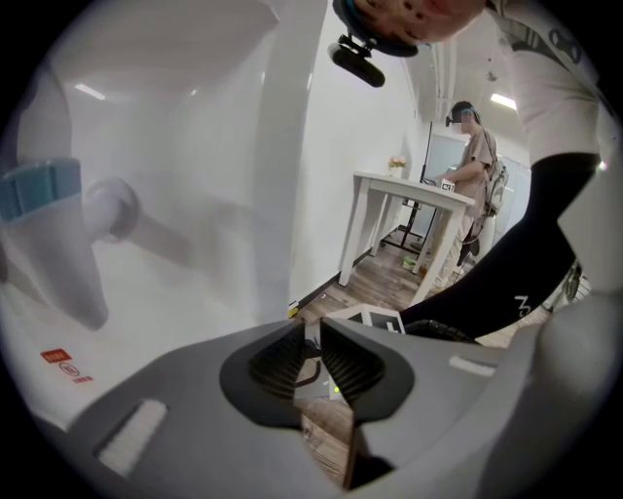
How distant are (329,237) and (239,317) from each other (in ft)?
2.24

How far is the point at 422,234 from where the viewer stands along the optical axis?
8.600 ft

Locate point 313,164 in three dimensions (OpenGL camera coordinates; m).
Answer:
(0.000, 0.296, -0.483)

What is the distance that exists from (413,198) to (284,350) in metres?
0.78

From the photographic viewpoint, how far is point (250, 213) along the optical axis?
0.210 ft

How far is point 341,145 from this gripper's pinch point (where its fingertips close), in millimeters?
671

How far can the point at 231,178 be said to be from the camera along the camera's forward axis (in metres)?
0.05

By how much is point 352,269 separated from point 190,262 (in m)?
1.23

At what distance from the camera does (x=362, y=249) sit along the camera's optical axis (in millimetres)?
1298

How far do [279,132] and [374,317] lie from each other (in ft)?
0.50

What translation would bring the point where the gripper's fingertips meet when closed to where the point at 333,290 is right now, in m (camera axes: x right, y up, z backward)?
(0.121, -0.238, -0.835)

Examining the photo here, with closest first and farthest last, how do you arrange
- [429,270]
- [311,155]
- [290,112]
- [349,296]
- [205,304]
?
[290,112]
[205,304]
[311,155]
[429,270]
[349,296]

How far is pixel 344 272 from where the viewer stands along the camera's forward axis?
98.5 cm

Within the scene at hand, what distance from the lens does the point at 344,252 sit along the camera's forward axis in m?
0.97

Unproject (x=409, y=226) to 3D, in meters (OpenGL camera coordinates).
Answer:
(1.098, 0.235, -1.511)

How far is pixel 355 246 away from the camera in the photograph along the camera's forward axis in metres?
0.89

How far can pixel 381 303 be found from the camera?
0.88 metres

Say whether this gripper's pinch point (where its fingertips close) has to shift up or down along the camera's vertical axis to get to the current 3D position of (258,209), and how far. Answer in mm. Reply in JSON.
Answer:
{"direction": "up", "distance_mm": 71}

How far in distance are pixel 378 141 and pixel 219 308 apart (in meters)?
1.16

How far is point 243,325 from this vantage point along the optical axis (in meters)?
0.10

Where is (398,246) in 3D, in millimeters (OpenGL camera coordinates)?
(1049, 11, -1674)

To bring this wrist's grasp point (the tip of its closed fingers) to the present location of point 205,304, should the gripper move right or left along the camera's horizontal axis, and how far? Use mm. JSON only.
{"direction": "left", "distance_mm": 78}

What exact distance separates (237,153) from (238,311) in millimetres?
95

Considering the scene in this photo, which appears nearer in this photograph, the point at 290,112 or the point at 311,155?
the point at 290,112

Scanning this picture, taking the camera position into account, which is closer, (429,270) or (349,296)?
(429,270)

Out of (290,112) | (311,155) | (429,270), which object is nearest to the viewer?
(290,112)

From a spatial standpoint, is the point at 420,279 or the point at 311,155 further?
the point at 420,279
